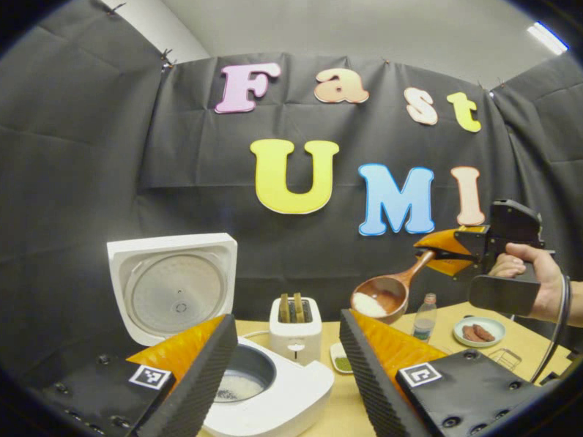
viewer distance to the surface at 176,75 (meters)	0.910
range to the surface at 469,164 (meters)	0.888
nearer of the surface at 106,256 and the surface at 141,182	surface at 106,256
the surface at 159,201 depth (from camera) (meters)	0.885
measured depth of the surface at 153,161 (meters)	0.883
the surface at 372,255 camera depth (meters)	0.922
straight-line distance the surface at 372,255 to the surface at 176,75 (meters)	1.406
